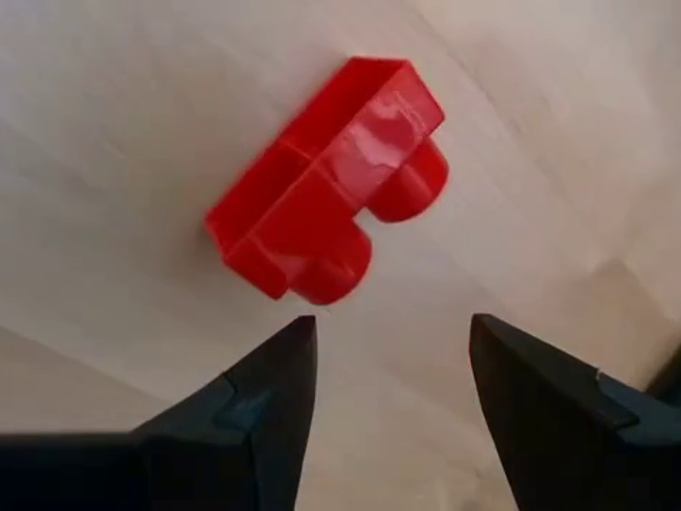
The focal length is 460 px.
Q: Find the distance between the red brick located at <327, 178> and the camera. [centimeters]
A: 11.3 cm
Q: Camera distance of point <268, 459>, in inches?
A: 2.6 in
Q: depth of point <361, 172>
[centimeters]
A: 11.5 cm
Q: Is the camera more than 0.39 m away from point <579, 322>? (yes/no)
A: no
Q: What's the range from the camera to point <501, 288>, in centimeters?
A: 17.7 cm
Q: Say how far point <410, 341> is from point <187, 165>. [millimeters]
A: 98 mm
